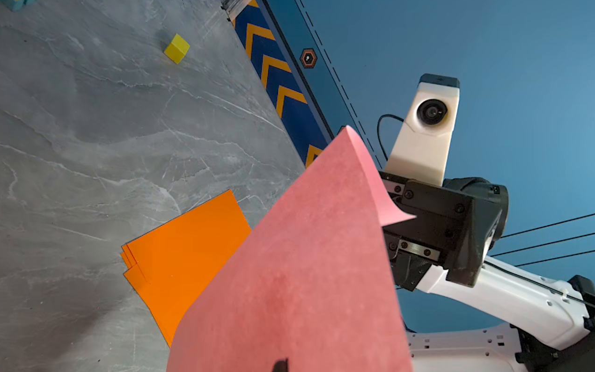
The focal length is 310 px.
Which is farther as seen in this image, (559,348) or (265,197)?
(265,197)

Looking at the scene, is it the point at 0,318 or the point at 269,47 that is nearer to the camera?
the point at 0,318

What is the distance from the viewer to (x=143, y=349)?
1.258 feet

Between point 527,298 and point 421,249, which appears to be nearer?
point 421,249

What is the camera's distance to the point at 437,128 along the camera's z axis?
258 millimetres

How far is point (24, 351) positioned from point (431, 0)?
792 mm

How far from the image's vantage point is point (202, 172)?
547 mm

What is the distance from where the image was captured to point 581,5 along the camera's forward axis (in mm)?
530

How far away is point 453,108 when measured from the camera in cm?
24.7

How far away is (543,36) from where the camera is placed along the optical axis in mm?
564

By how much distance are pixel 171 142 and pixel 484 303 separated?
1.631 ft

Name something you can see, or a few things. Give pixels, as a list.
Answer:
- lifted pink sheet [291, 302]

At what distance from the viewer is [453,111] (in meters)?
0.248

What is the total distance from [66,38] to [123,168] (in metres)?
0.189

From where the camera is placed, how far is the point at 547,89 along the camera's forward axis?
1.918 feet

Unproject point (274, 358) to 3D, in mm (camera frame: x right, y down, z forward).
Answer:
(-7, 46, 87)

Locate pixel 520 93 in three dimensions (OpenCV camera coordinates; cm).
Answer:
(42.0, -16.2, 60.5)

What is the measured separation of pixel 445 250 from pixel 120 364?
0.378 meters
